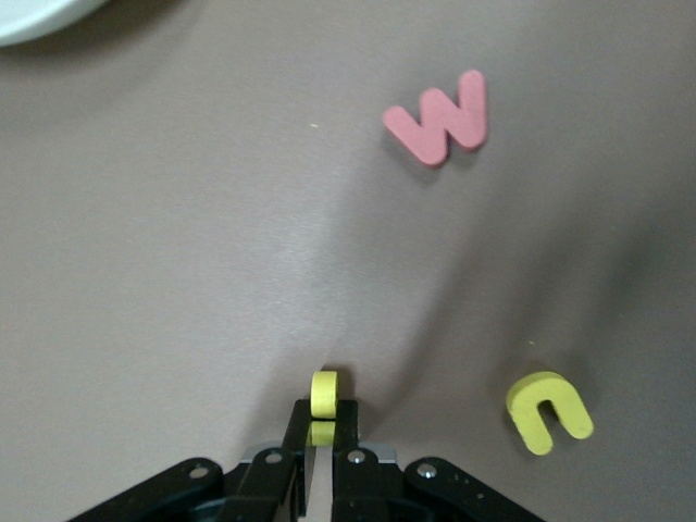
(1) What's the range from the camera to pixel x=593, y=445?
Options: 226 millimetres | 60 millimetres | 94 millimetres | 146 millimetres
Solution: 146 millimetres
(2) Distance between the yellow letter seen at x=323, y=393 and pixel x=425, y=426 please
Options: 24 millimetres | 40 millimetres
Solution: 40 millimetres
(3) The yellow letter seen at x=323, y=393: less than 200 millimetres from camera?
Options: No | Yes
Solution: Yes
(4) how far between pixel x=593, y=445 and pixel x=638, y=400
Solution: 22 millimetres
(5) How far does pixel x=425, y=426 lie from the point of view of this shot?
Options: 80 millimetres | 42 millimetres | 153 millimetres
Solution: 153 millimetres
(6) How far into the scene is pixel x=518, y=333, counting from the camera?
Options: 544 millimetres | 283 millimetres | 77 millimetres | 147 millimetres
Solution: 147 millimetres
